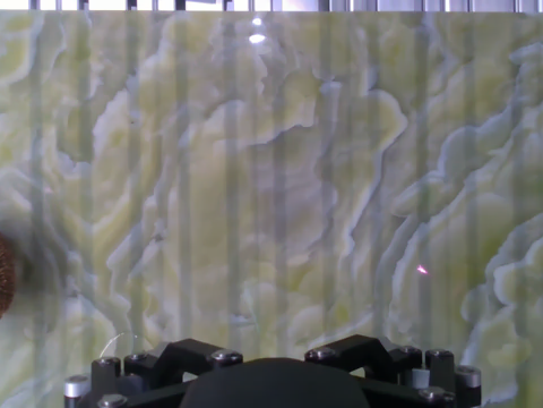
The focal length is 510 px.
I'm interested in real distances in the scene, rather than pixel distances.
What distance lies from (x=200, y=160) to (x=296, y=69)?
0.110 m

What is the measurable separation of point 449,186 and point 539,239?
3.41 inches

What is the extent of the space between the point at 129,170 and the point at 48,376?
0.597 ft

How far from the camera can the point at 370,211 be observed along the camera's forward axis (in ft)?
1.394

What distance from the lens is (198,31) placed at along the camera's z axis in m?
0.425

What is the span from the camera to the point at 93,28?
0.426 meters

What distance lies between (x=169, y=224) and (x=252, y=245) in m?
0.072

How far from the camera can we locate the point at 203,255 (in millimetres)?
428

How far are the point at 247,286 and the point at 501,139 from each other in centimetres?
24.5

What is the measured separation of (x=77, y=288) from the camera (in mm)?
428

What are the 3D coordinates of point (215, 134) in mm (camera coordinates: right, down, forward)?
(-47, -58, 426)

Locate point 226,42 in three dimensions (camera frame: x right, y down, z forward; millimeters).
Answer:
(-37, -134, 425)

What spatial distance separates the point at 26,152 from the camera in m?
0.427

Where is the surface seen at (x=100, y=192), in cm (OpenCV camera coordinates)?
(-14.2, -1.0, 42.7)

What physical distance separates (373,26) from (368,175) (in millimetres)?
124

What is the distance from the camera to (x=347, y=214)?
42.5cm

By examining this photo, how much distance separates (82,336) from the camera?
42.8 cm

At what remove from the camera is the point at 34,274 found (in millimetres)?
428
